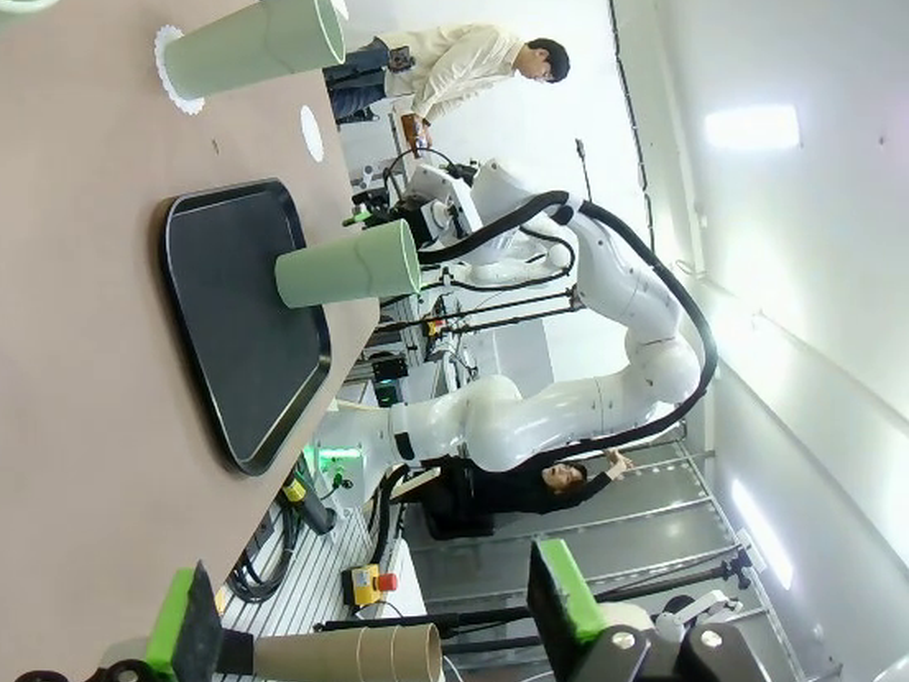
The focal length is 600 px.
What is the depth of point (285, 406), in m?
0.646
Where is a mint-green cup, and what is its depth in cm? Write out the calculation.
Position in the image: (373, 262)
Endpoints: (340, 239), (352, 298)
Apparent size = sqrt((352 - 340)^2 + (298 - 239)^2) = 60 px
Real size: about 6.9 cm
Depth = focal length * real size / apparent size = 600 * 6.9 / 60 = 69.0 cm
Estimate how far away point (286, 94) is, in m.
0.834
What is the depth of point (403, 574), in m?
1.344
